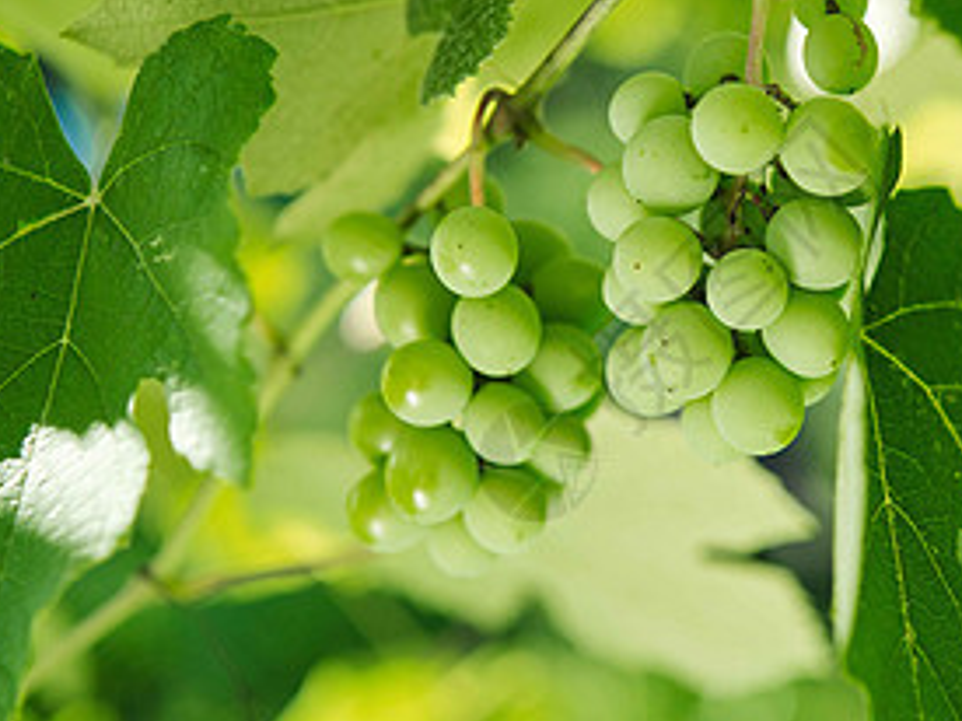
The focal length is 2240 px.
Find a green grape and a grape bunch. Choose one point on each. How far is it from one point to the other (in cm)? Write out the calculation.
Green grape: pixel (830, 148), depth ≈ 37.5 cm
Grape bunch: pixel (736, 236), depth ≈ 39.4 cm
Offset across the image ≈ 2.1 cm
Depth offset = 39.4 - 37.5 = 1.9 cm
Straight-line distance = √(offset across the image² + depth offset²) = √(2.1² + 1.9²) = 2.8 cm
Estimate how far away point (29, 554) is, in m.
0.388
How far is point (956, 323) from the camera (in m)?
0.419
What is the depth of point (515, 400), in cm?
42.7
